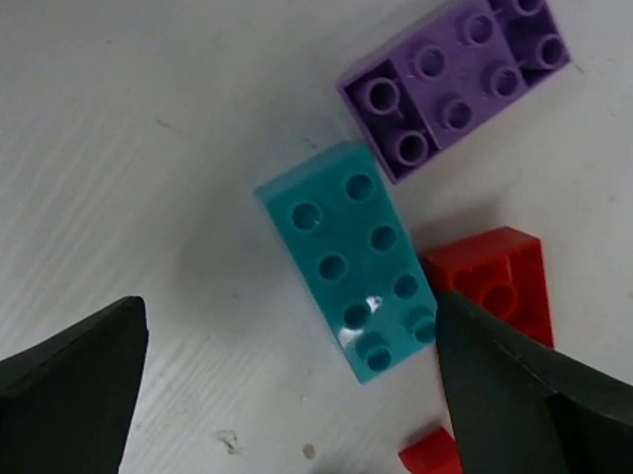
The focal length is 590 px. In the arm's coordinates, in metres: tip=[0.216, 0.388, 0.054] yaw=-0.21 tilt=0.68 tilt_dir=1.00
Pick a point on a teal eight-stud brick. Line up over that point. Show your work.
Teal eight-stud brick: at (329, 208)
Where the gripper would land: (266, 274)
Gap right in the image ≈ 0.013 m
Gap up in the image ≈ 0.024 m
Image right, in the arm's axes = (cos(yaw), sin(yaw)) = (cos(-0.21), sin(-0.21)) = (0.978, -0.208)
Image up, in the arm's axes = (-sin(yaw), cos(yaw)) = (0.208, 0.978)
Move = gap right × image right + gap up × image up = 0.013 × (0.978, -0.208) + 0.024 × (0.208, 0.978) = (0.018, 0.021) m
New position = tip + move = (0.216, 0.388) + (0.018, 0.021) = (0.234, 0.409) m
Distance to move = √(0.018² + 0.021²) = 0.028 m
Lined up before moving (within 0.02 m)? 0.028 ≥ 0.02, so no
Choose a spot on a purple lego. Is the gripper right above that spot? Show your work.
Purple lego: at (461, 65)
Where the gripper would land: (266, 274)
Gap right in the image ≈ 0.052 m
Gap up in the image ≈ 0.060 m
Image right, in the arm's axes = (cos(yaw), sin(yaw)) = (cos(-0.21), sin(-0.21)) = (0.978, -0.208)
Image up, in the arm's axes = (-sin(yaw), cos(yaw)) = (0.208, 0.978)
Move = gap right × image right + gap up × image up = 0.052 × (0.978, -0.208) + 0.060 × (0.208, 0.978) = (0.063, 0.048) m
New position = tip + move = (0.216, 0.388) + (0.063, 0.048) = (0.279, 0.436) m
Distance to move = √(0.063² + 0.048²) = 0.079 m
Lined up (within 0.02 m)? 0.079 ≥ 0.02, so no
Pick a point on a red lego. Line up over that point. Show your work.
Red lego: at (494, 267)
Where the gripper would land: (266, 274)
Gap right in the image ≈ 0.064 m
Gap up in the image ≈ 0.002 m
Image right, in the arm's axes = (cos(yaw), sin(yaw)) = (cos(-0.21), sin(-0.21)) = (0.978, -0.208)
Image up, in the arm's axes = (-sin(yaw), cos(yaw)) = (0.208, 0.978)
Move = gap right × image right + gap up × image up = 0.064 × (0.978, -0.208) + 0.002 × (0.208, 0.978) = (0.063, -0.011) m
New position = tip + move = (0.216, 0.388) + (0.063, -0.011) = (0.279, 0.377) m
Distance to move = √(0.063² + (-0.011)²) = 0.064 m
Lined up before moving (within 0.02 m)? 0.064 ≥ 0.02, so no
